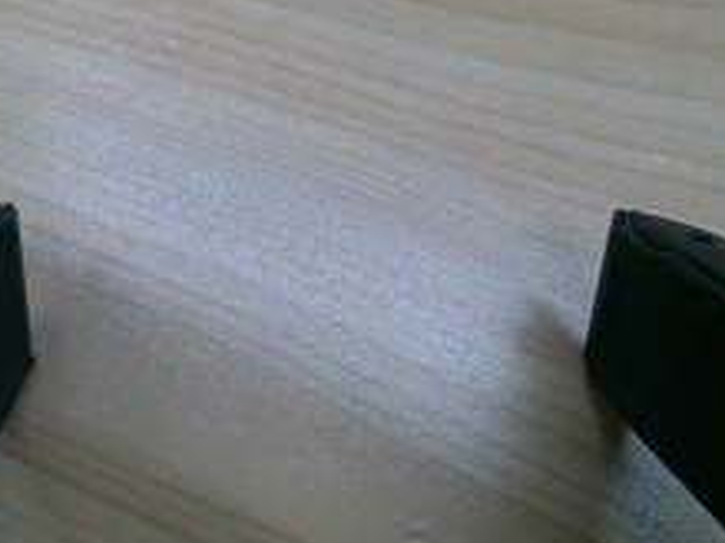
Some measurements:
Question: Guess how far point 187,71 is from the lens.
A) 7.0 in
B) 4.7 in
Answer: B

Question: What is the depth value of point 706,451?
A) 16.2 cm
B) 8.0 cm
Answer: B

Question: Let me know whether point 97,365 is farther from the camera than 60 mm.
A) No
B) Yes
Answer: B

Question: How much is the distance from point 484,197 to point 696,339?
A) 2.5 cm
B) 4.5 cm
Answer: B

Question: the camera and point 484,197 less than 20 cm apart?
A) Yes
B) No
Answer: A

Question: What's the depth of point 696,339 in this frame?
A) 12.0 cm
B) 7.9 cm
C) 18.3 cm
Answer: B

